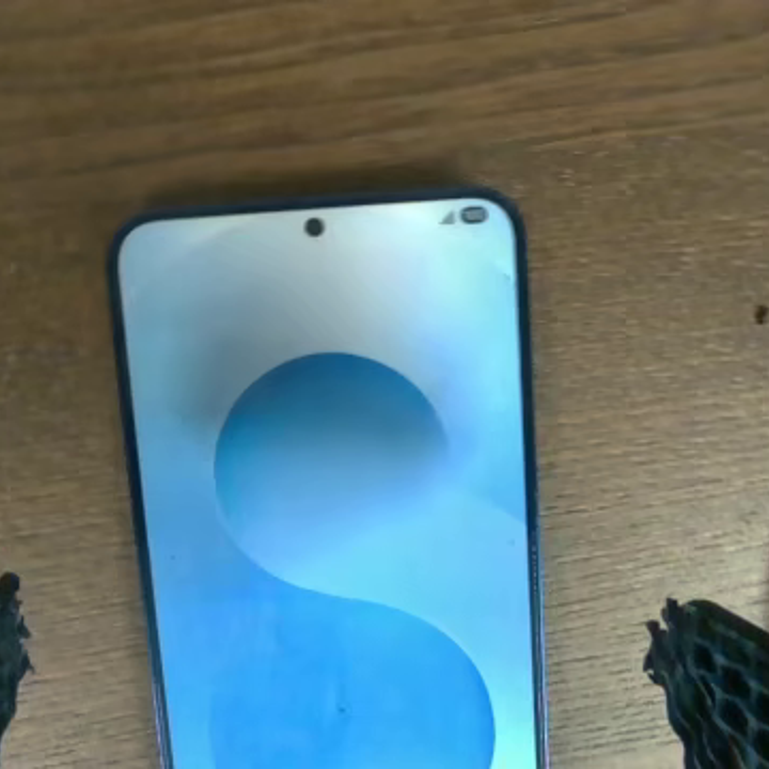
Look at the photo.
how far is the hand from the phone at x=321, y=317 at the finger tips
The fingertips are 5.6 centimeters from the phone at x=321, y=317.
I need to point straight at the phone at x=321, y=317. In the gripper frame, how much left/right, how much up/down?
To center the phone at x=321, y=317 on the tool axis, the gripper moves 0.5 centimeters to the left and 2.8 centimeters up.
